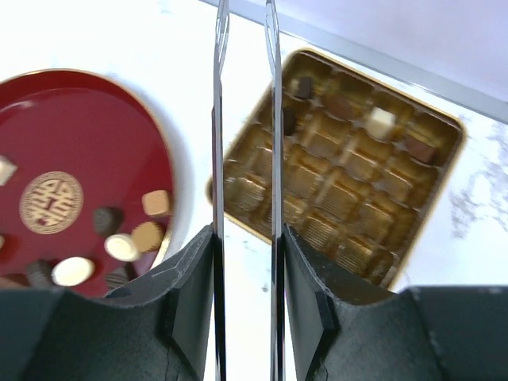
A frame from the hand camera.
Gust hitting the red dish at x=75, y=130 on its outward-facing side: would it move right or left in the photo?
Right.

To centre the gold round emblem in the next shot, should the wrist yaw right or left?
Left.

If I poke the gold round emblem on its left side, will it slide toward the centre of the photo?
Yes.

